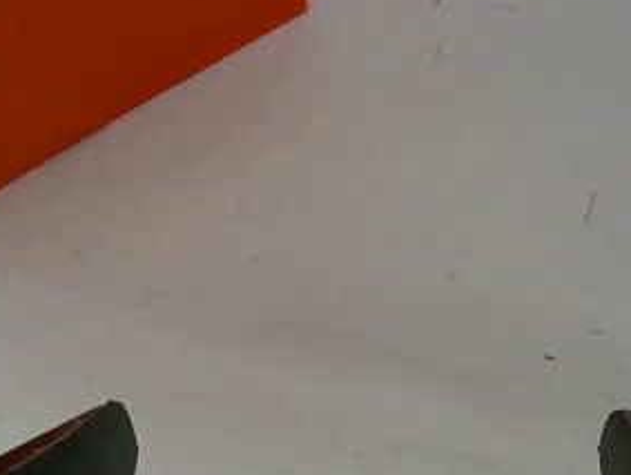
measured depth of the spot at column 266, row 456 (m)	0.328
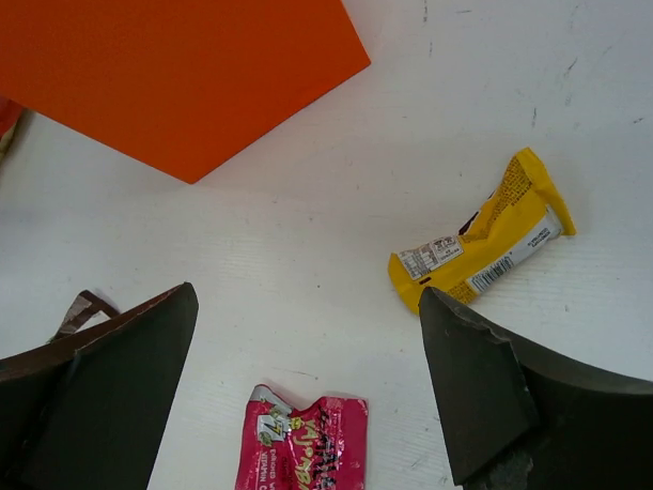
measured depth of the spot at column 531, row 161 (m)	0.271
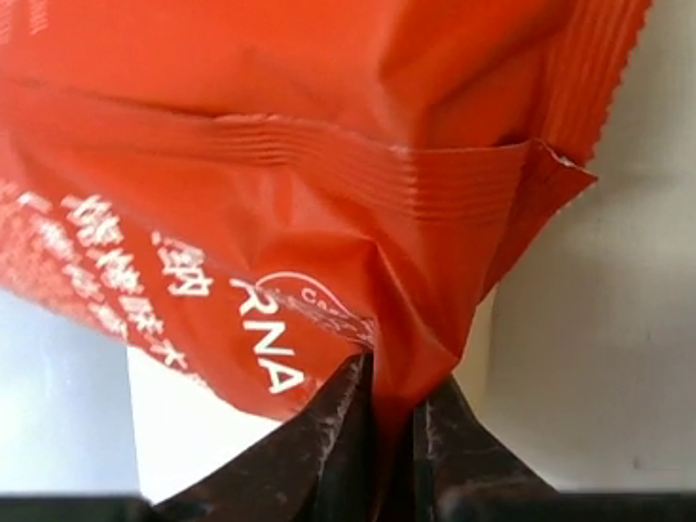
measured depth of the spot at column 346, row 226 (m)	0.121
